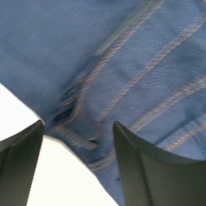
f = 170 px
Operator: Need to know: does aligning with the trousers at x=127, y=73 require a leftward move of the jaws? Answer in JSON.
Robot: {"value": false}
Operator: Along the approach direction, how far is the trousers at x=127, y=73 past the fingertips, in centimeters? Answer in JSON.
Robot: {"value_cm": 6.3}
